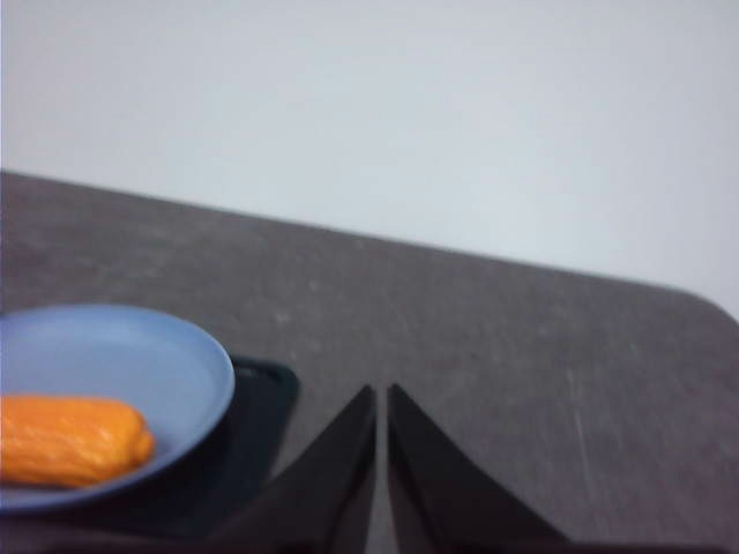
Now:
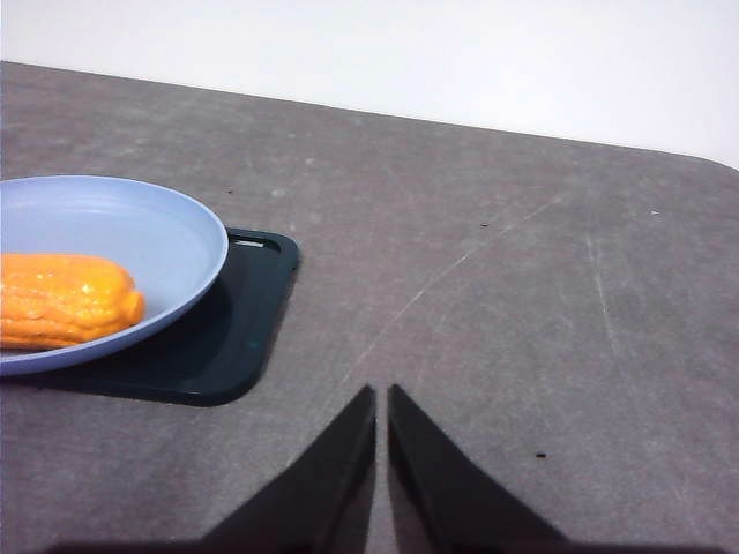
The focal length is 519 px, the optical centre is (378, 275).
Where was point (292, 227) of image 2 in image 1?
[293, 356]
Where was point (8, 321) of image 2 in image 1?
[31, 463]
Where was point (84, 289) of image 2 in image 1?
[103, 433]
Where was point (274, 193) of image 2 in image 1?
[279, 319]
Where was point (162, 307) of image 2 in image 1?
[169, 446]
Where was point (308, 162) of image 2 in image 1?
[313, 287]
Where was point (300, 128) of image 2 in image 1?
[307, 251]
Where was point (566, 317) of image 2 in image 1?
[546, 459]
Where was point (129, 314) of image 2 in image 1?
[141, 457]
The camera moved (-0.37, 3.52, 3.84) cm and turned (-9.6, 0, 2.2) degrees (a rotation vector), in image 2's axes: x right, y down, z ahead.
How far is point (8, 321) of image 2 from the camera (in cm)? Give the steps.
Match in image 1: (31, 463)
Lens distortion: small
Without the rotation = (31, 463) rotated by (9.6, 0, -2.2) degrees = (53, 382)
Parallax in y = 382 - 321 = 61 px
Pixels from centre = 382 - 275 = 107 px
Depth = (focal length × move down - pixels from centre × move ahead) / parallax = (519 × 3.52 - 107 × 3.84) / 61 = (1826.88 - 410.88) / 61 = 1416 / 61 = 23.2 cm
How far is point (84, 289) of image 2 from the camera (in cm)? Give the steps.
Match in image 1: (103, 433)
Lens distortion: small
Without the rotation = (103, 433) rotated by (9.6, 0, -2.2) degrees = (118, 352)
Parallax in y = 352 - 289 = 63 px
Pixels from centre = 352 - 275 = 77 px
Depth = (focal length × move down - pixels from centre × move ahead) / parallax = (519 × 3.52 - 77 × 3.84) / 63 = (1826.88 - 295.68) / 63 = 1531.2 / 63 = 24.3 cm
